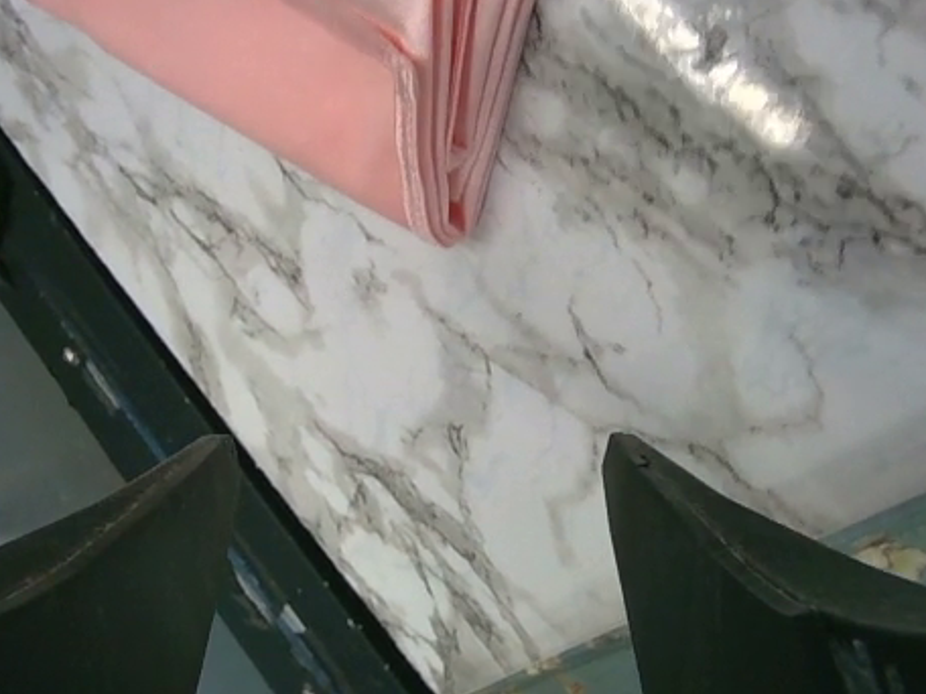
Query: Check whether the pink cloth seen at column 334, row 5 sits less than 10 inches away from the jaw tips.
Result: Yep.
